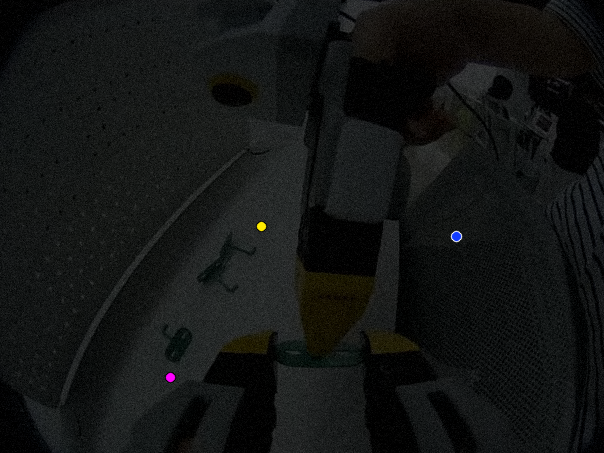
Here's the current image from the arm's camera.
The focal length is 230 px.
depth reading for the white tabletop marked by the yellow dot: 13.4 inches
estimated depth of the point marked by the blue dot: 9.6 inches
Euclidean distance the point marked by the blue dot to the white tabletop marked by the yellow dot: 11.1 inches
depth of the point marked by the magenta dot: 6.9 inches
